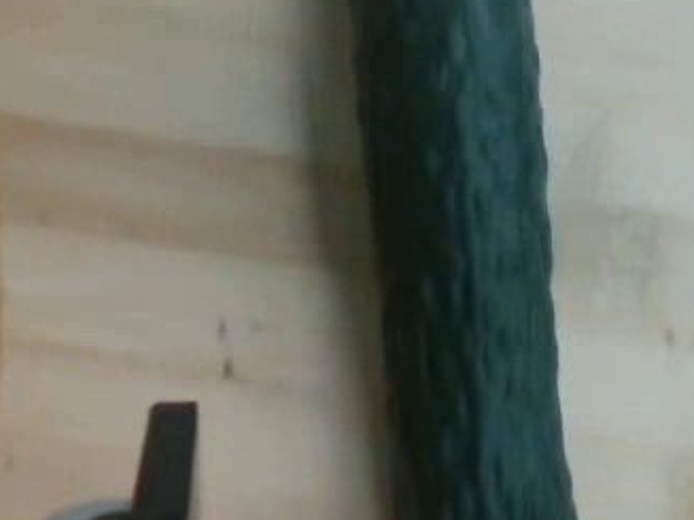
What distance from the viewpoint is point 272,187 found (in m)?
0.279

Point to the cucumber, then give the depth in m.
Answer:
[457,189], 0.256 m

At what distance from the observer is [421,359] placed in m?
0.258

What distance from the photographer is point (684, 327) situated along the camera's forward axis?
283mm

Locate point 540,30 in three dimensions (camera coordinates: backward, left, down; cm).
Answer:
(-28.9, -4.3, -5.2)

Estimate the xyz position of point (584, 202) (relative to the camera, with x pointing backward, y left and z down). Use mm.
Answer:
(-285, -52, -13)

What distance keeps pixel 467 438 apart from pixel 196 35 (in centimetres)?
10.6

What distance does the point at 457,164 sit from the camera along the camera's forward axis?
256 millimetres

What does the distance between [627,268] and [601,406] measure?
0.030 meters

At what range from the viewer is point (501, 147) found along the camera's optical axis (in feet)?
0.846

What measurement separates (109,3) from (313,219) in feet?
0.218

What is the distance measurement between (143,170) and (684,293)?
0.120m

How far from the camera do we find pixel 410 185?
0.260 m

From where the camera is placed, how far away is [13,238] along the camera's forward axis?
0.272m

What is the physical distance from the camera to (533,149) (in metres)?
0.264
